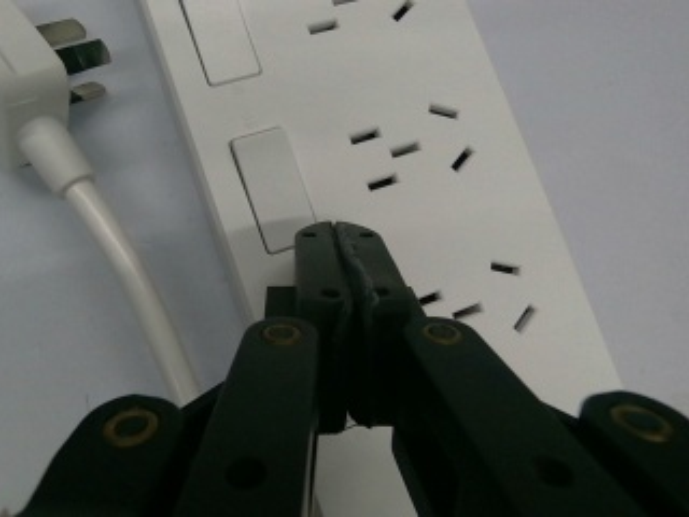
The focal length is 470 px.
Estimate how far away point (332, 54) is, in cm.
12.1
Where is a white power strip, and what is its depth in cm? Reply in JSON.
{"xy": [403, 98], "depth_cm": 12.3}
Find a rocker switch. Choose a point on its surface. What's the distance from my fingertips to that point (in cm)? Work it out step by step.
Where the fingertips would meet: pixel (343, 267), depth ≈ 11.2 cm
Rocker switch: pixel (272, 184), depth ≈ 11.3 cm
Forward = object depth - fingertip depth = 11.3 - 11.2 = 0.1 cm
Right of the fingertips ≈ -1.7 cm
Down from the fingertips ≈ -2.0 cm
Distance = √(forward² + right² + down²) = √(0.1² + (-1.7)² + (-2.0)²) = 2.6 cm
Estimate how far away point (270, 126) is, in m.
0.116
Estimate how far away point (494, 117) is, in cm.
12.6
